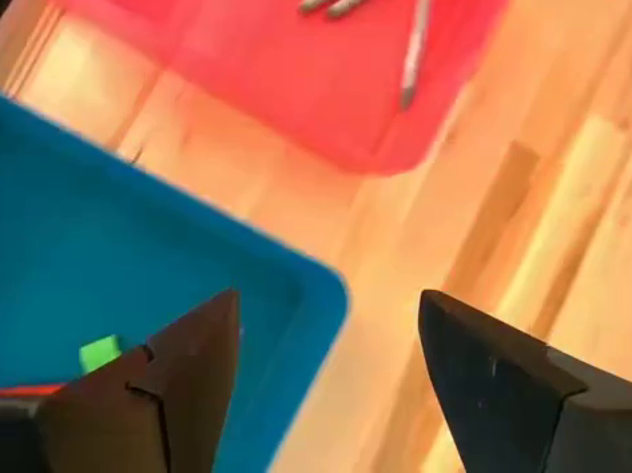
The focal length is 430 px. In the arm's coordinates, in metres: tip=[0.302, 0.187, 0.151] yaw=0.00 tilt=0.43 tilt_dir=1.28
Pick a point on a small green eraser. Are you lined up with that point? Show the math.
Small green eraser: at (98, 353)
Where the gripper would land: (282, 282)
Offset right in the picture: about -0.109 m
Offset up in the picture: about -0.040 m
Picture right, in the arm's axes = (cos(yaw), sin(yaw)) = (cos(0.00), sin(0.00)) = (1.000, 0.000)
Picture up, in the arm's axes = (-sin(yaw), cos(yaw)) = (0.000, 1.000)
Move = offset right * picture right + offset up * picture up = -0.109 * (1.000, 0.000) + (-0.040) * (0.000, 1.000) = (-0.109, -0.040) m
Goal = tip + move = (0.302, 0.187) + (-0.109, -0.040) = (0.193, 0.147) m
Length of the move = sqrt((-0.109)^2 + (-0.040)^2) = 0.116 m
Lined up (within 0.02 m)? 0.116 >= 0.02, so no
